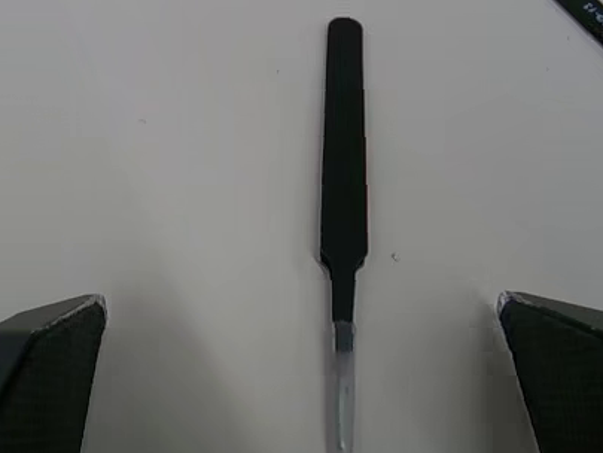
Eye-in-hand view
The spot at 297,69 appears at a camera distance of 0.144 metres.
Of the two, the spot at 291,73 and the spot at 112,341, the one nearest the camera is the spot at 112,341.
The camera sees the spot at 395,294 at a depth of 0.107 metres.
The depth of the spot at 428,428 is 0.093 metres.
